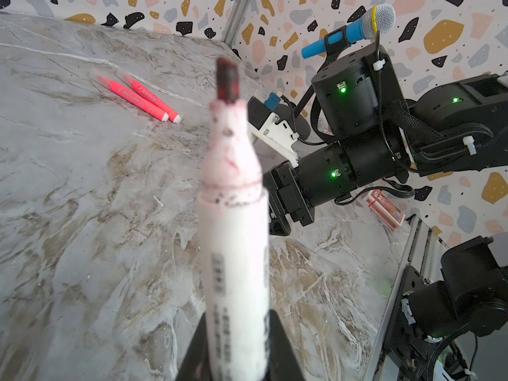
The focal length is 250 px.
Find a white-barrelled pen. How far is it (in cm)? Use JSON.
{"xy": [242, 285], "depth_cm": 5.4}
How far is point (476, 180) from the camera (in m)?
0.558
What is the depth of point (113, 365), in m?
0.207
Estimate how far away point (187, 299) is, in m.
0.265
